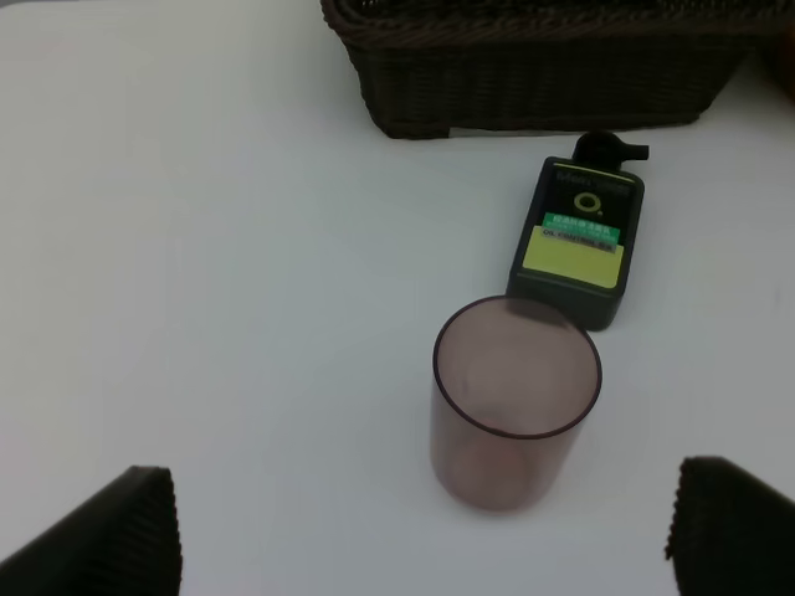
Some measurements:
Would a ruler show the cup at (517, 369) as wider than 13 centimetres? no
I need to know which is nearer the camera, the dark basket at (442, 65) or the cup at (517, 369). Closer: the cup
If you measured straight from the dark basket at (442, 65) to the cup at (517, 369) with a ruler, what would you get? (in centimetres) approx 21.6 centimetres
